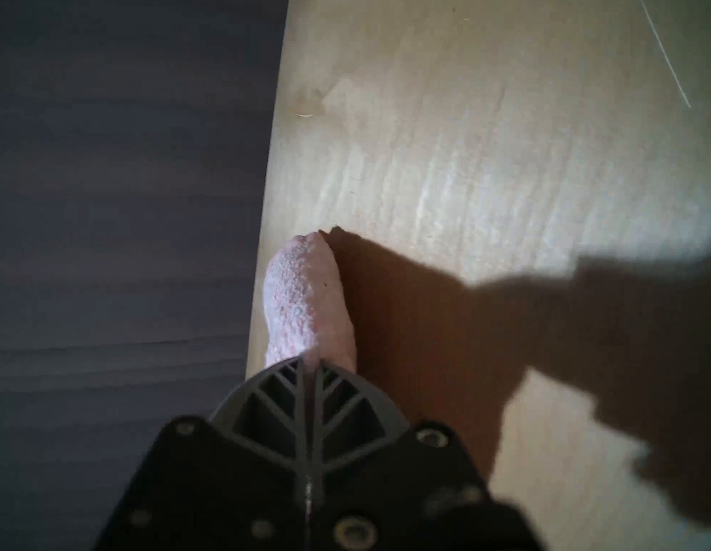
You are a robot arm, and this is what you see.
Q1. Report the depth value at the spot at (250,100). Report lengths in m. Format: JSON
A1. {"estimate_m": 0.772}

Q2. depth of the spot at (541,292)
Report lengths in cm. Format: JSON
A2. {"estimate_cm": 11.7}

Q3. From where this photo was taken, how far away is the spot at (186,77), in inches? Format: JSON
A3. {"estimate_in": 26.8}

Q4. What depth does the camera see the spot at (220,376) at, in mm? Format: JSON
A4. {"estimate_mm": 1172}

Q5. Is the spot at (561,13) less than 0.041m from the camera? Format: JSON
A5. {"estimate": false}

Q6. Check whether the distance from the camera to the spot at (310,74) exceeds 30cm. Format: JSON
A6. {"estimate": false}

